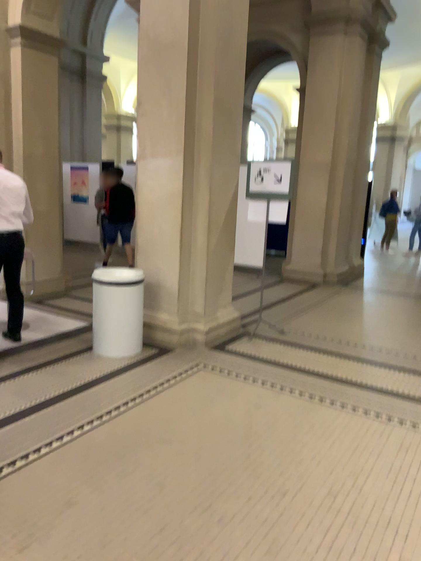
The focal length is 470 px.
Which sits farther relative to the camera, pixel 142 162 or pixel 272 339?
pixel 272 339

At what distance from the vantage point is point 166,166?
4.32 meters

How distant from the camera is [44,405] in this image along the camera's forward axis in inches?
126

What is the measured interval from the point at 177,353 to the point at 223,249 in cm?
111

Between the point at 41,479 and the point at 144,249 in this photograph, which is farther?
the point at 144,249

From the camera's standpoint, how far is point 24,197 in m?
4.04

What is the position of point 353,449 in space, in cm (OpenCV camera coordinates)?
(85, 102, 281)

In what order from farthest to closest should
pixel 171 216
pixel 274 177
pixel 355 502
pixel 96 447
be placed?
1. pixel 274 177
2. pixel 171 216
3. pixel 96 447
4. pixel 355 502

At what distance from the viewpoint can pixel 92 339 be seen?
180 inches

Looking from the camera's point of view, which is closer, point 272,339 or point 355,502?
point 355,502

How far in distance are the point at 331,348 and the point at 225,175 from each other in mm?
1984

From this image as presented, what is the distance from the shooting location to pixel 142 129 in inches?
174

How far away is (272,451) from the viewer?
275 centimetres

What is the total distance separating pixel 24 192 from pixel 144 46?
67.1 inches

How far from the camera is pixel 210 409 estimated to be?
3.23 m

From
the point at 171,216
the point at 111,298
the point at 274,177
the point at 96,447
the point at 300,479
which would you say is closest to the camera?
the point at 300,479

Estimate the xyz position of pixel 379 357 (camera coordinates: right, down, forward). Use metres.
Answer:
(1.59, 0.74, 4.45)

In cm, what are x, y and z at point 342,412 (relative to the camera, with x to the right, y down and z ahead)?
(92, 94, 330)

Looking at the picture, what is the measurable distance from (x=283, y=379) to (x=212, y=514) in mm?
1766

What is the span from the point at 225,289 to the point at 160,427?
2.11m

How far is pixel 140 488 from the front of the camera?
2348 mm

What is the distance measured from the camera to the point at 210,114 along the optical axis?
425 centimetres

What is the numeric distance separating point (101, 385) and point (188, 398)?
70 centimetres
